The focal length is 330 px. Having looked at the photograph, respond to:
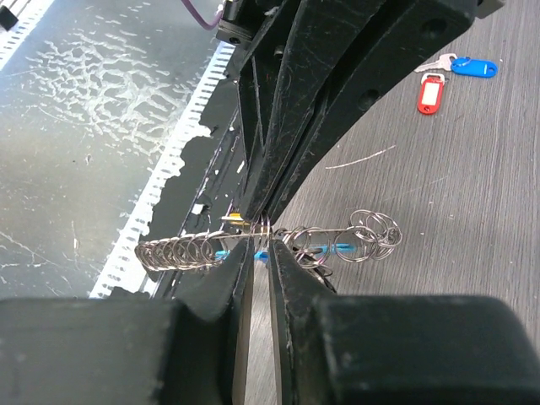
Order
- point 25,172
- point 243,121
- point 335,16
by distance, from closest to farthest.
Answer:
point 335,16, point 243,121, point 25,172

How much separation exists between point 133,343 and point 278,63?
0.482 ft

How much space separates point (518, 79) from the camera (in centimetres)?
36.9

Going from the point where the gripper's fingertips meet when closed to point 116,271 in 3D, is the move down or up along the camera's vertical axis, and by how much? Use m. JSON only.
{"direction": "down", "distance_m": 0.052}

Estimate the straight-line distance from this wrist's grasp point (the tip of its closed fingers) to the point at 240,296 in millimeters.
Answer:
62

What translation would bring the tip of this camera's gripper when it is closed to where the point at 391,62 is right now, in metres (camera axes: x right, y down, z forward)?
(0.047, -0.069, -0.034)

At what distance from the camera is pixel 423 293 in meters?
0.313

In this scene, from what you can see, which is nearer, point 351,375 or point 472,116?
point 351,375

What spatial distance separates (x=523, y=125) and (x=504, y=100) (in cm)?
3.5

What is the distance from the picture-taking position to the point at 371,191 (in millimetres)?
346

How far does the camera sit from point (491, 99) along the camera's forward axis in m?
0.365

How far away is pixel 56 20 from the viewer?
0.535m

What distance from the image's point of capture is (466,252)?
308 mm

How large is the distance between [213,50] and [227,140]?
152 mm

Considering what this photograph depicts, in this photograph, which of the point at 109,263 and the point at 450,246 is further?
the point at 109,263

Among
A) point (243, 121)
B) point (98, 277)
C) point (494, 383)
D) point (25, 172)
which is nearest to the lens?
point (494, 383)

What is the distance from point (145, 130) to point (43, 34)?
29.2cm

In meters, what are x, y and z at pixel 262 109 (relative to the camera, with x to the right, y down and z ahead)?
(-0.001, -0.045, 0.155)

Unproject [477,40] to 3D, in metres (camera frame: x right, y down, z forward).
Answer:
(0.257, -0.202, 0.398)

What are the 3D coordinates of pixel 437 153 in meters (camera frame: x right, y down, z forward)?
(0.183, -0.057, 0.351)

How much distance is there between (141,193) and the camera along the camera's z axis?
385 millimetres

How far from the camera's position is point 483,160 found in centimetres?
34.0

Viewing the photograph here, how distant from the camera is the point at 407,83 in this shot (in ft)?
1.277

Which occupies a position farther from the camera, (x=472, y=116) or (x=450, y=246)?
(x=472, y=116)

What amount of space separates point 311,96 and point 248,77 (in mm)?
58

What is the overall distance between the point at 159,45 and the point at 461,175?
0.429 m

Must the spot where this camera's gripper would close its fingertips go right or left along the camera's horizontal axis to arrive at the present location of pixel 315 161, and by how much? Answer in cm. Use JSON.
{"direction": "right", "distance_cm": 2.5}
